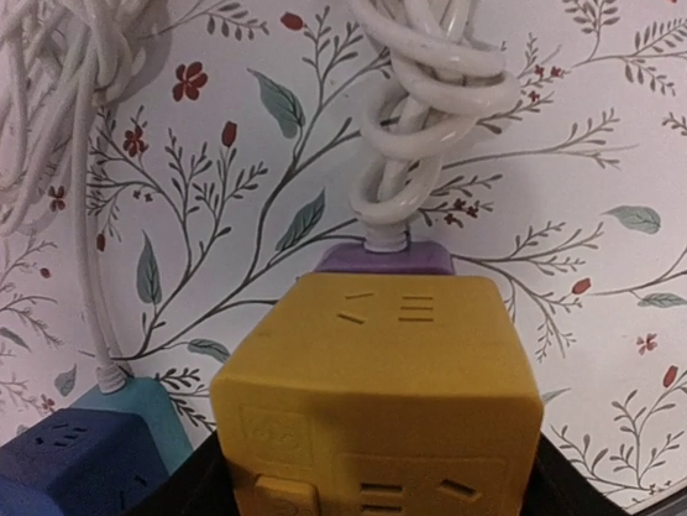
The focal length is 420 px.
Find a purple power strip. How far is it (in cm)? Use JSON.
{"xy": [424, 256], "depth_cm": 14.0}
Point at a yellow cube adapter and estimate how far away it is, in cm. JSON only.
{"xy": [377, 402], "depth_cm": 6.3}
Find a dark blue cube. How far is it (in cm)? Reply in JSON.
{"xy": [80, 467], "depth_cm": 10.2}
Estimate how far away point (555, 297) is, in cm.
15.1
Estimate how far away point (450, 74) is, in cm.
11.5
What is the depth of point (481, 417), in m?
0.061
